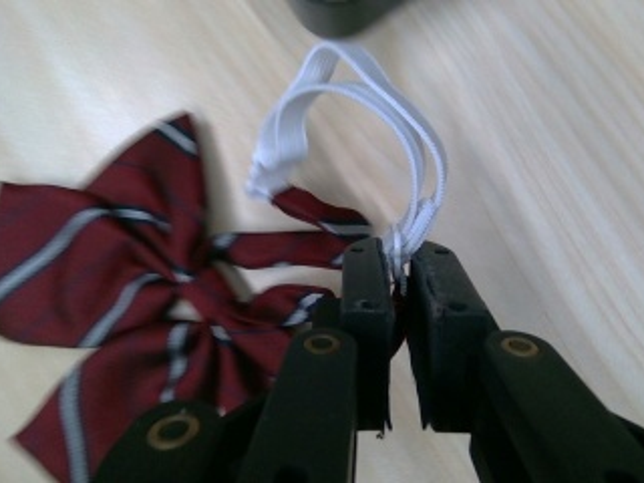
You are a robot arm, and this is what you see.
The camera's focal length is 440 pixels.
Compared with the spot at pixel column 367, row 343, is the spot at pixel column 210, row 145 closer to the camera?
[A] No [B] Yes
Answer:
A
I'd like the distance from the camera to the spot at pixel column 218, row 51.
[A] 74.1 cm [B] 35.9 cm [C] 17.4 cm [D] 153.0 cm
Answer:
C
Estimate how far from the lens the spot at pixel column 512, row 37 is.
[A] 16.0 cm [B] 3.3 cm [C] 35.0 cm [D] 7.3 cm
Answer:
A
